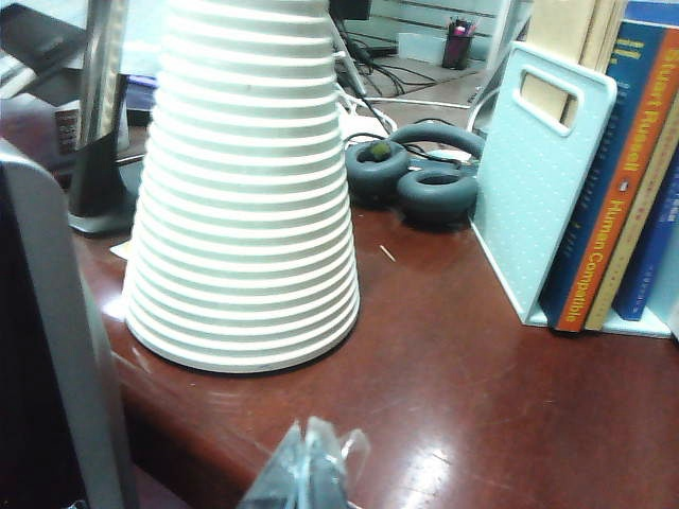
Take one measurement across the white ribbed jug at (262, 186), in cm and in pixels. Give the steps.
Physical size ≈ 12.5 cm
Endpoints: (141, 186), (346, 186)
Apparent size = 346 - 141 = 205 px
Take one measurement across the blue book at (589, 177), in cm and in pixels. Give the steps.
Physical size ≈ 20.8 cm
Endpoints: (542, 309), (645, 25)
Apparent size = √((645 - 542)² + (309 - 25)²) = 302 px
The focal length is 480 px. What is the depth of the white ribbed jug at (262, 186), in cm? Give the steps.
Distance = focal length · physical size / apparent size = 480 · 12.5 / 205 = 29.3 cm
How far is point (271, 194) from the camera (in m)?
0.27
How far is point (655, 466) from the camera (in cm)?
27.7
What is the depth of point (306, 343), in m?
0.31
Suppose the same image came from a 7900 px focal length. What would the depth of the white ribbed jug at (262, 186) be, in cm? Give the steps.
Distance = focal length · physical size / apparent size = 7900 · 12.5 / 205 = 481.7 cm
